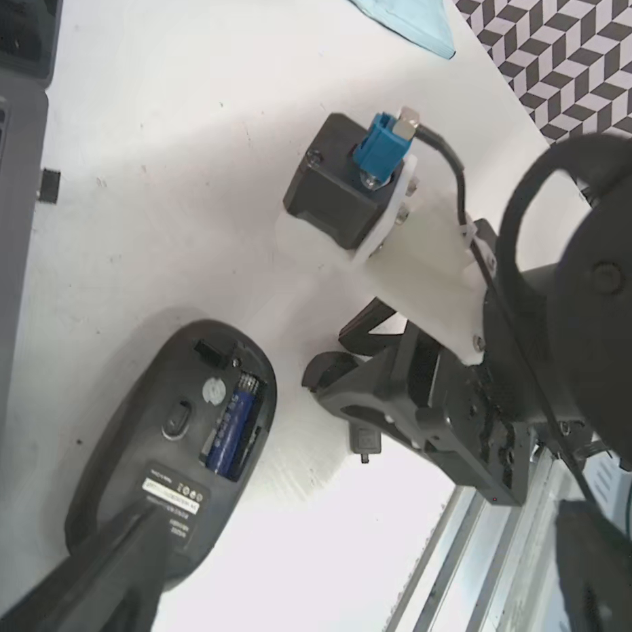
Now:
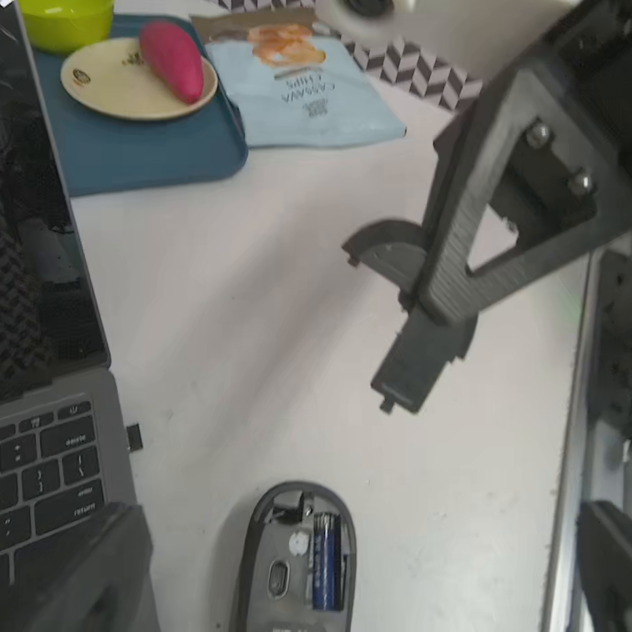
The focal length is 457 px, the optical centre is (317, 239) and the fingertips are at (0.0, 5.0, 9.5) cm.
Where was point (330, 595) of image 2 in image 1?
[227, 462]
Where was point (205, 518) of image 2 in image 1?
[106, 320]
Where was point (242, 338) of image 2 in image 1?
[214, 145]
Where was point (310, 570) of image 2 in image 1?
[216, 425]
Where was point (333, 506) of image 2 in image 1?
[264, 372]
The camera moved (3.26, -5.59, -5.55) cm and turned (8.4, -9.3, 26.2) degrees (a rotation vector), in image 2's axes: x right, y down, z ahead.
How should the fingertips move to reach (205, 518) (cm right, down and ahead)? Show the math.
Match in image 1: (106, 320)
Lens distortion: small, but non-square pixels can throw off triangulation
Depth: about 25.4 cm
Right of the camera: about -6.3 cm
Down from the camera: about 14.6 cm
From the fingertips = (right, down, depth) - fingertips = (-6.3, 14.6, 25.4) - (0.0, 5.0, 9.5) = (-6.3, 9.6, 15.9) cm
Between the fingers? no
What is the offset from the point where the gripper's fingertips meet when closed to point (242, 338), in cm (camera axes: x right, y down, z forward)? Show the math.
Match in image 1: (214, 145)
Lens distortion: small, but non-square pixels can throw off triangulation
Depth: about 33.1 cm
Right of the camera: about -5.5 cm
Down from the camera: about 6.7 cm
From the fingertips = (right, down, depth) - fingertips = (-5.5, 6.7, 33.1) - (0.0, 5.0, 9.5) = (-5.5, 1.7, 23.6) cm
Between the fingers? no
